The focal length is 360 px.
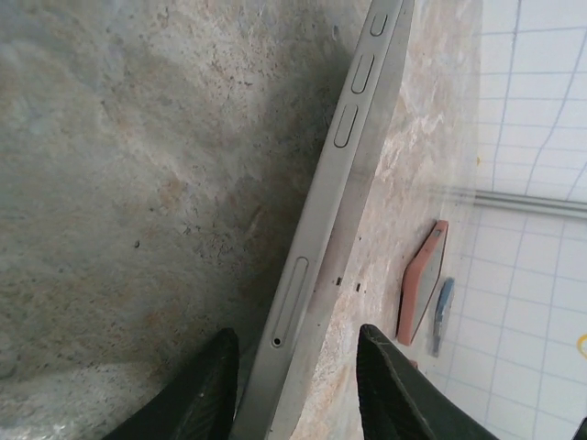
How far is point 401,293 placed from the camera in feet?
0.951

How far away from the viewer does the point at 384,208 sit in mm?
205

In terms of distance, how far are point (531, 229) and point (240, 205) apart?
3.161 ft

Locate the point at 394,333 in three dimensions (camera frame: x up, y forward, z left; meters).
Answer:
(-0.092, 0.296, -0.084)

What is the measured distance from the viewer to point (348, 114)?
8.7 cm

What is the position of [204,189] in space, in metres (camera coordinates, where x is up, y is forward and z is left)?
(0.007, 0.079, 0.020)

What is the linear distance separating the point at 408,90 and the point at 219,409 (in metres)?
0.192

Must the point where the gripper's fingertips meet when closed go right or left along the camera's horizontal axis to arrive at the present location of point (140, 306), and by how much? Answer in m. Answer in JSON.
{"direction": "left", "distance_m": 0.031}

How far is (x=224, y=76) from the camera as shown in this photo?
0.079m

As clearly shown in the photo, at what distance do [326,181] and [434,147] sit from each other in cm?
25.2

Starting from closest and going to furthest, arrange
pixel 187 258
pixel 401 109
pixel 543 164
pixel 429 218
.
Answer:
pixel 187 258 → pixel 401 109 → pixel 429 218 → pixel 543 164

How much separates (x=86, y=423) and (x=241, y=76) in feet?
0.254

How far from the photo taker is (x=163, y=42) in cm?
6.4

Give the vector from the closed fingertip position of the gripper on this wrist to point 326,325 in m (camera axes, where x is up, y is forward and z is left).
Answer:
(-0.011, 0.056, -0.013)

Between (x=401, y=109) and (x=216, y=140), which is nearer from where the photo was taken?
(x=216, y=140)

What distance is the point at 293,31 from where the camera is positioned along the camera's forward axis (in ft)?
0.322

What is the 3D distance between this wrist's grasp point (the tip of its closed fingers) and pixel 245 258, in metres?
0.027

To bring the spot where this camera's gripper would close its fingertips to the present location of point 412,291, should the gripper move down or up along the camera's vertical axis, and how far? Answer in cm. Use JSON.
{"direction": "down", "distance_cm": 2.2}

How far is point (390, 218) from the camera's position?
0.219 metres

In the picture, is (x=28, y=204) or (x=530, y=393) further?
(x=530, y=393)

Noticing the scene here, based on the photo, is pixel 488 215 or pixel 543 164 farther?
pixel 488 215

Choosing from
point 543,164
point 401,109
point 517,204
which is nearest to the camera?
point 401,109

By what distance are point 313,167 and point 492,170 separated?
808mm

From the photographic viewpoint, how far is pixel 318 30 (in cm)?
10.9

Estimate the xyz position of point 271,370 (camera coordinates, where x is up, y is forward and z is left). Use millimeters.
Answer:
(-31, 75, 4)

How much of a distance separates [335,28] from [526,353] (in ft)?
2.966

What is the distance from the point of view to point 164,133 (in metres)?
0.068
